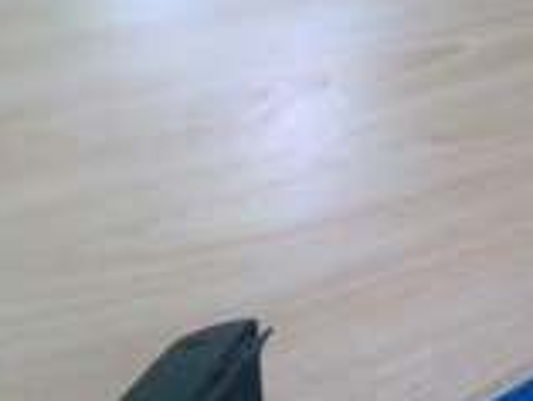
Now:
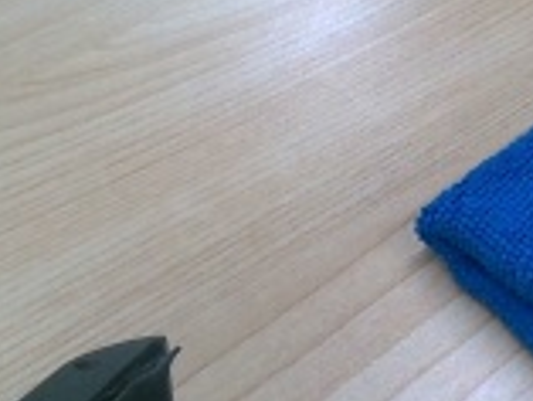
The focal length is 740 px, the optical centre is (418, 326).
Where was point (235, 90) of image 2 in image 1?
[249, 298]
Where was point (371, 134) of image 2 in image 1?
[363, 362]
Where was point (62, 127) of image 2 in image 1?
[86, 307]
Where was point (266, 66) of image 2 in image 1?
[279, 280]
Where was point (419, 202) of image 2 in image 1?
out of view
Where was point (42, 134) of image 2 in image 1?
[66, 310]
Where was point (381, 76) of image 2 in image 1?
[379, 308]
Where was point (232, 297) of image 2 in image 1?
out of view
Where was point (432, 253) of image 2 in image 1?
out of view
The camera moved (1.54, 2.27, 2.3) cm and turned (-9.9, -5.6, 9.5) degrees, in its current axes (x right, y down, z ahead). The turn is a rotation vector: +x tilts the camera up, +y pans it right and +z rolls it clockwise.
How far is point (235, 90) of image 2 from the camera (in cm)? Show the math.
Same point in image 1: (249, 298)
Lens distortion: small
Without the rotation = (249, 298) rotated by (9.9, 5.6, -9.5) degrees = (308, 193)
Shift in y = 193 - 90 = 103 px
Pixels from centre = 193 - 326 = -133 px
Depth = (focal length * move down - pixels from centre * move ahead) / shift = (740 * 2.27 - (-133) * 2.3) / 103 = (1679.8 - (-305.9)) / 103 = 1985.7 / 103 = 19.3 cm
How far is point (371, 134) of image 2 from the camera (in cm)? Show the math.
Same point in image 1: (363, 362)
Lens distortion: small
Without the rotation = (363, 362) rotated by (9.9, 5.6, -9.5) degrees = (431, 237)
Shift in y = 237 - 134 = 103 px
Pixels from centre = 237 - 326 = -89 px
Depth = (focal length * move down - pixels from centre * move ahead) / shift = (740 * 2.27 - (-89) * 2.3) / 103 = (1679.8 - (-204.7)) / 103 = 1884.5 / 103 = 18.3 cm
